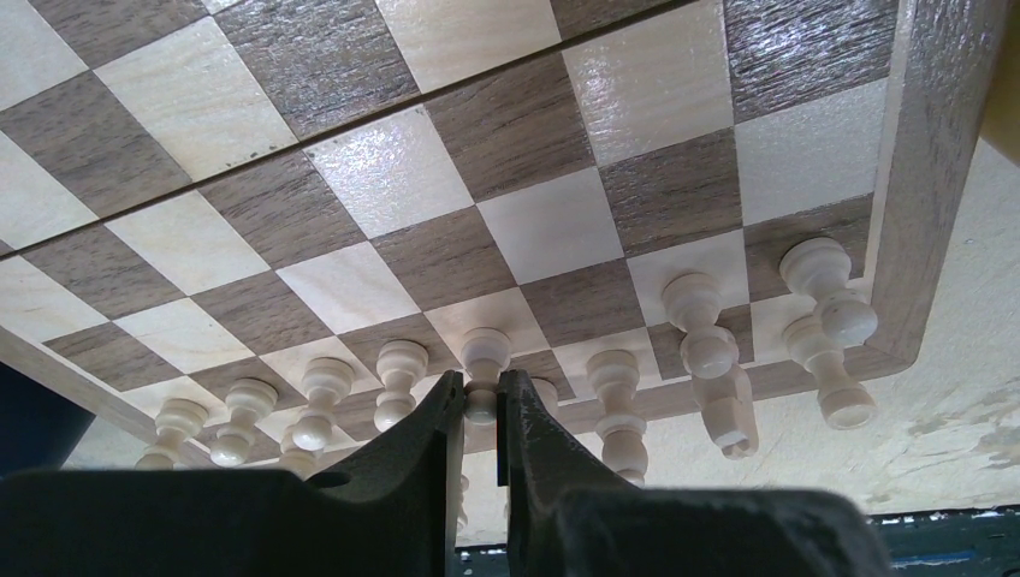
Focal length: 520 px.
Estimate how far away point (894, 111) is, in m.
0.110
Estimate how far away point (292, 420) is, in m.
0.198
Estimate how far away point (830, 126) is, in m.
0.112
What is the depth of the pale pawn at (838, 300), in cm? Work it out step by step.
Physical span ≈ 2.9 cm
Opposite edges: (799, 244), (865, 339)
Apparent span = √((865 − 799)² + (339 − 244)²) = 116 px
Distance from the camera = focal length × physical span / apparent span = 520 × 2.9 / 116 = 13.0 cm
